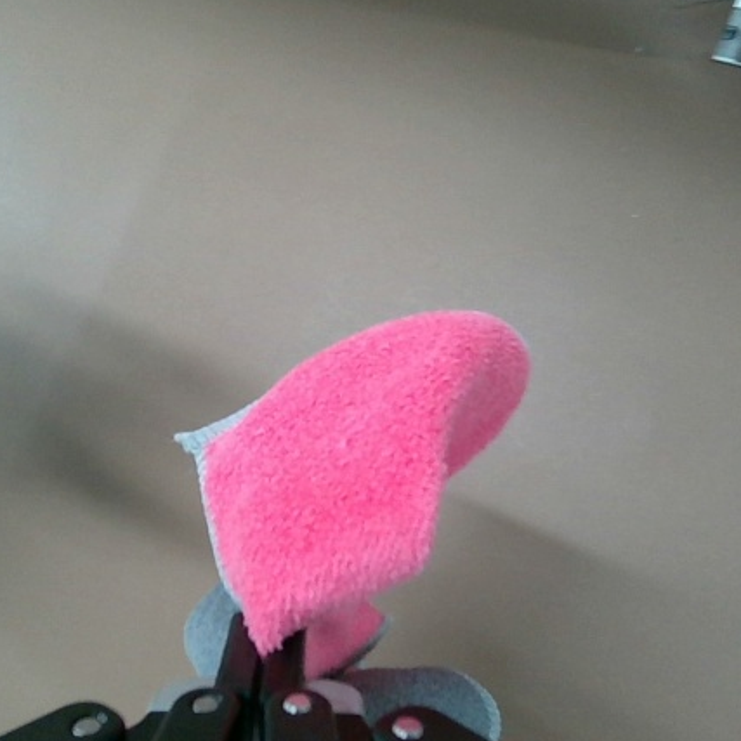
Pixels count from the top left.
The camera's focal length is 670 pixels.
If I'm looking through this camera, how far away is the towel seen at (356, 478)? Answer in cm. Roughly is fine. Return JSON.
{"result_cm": 15}
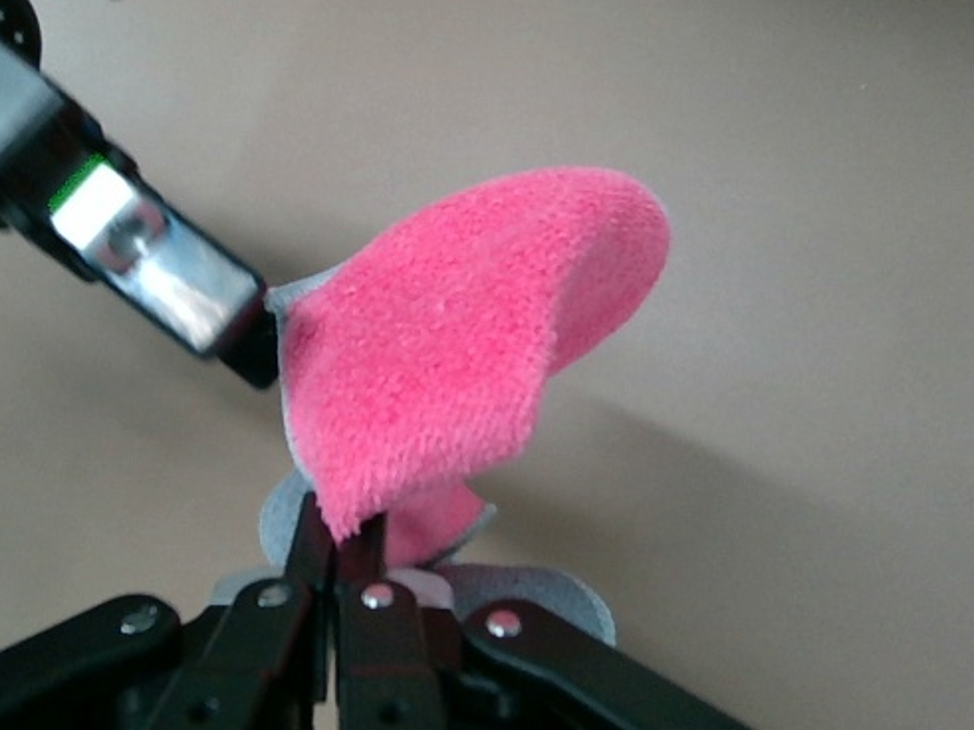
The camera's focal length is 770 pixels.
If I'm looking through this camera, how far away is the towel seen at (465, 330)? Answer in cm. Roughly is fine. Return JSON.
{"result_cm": 15}
